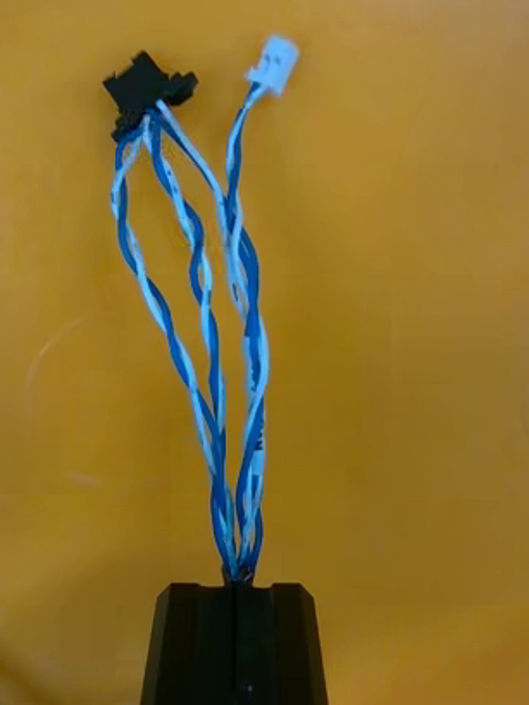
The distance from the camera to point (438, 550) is 139 millimetres.
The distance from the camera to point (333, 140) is 111 millimetres.
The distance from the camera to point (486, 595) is 144 millimetres.
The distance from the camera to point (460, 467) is 133 millimetres.
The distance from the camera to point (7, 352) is 115 millimetres.
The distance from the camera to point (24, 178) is 106 millimetres.
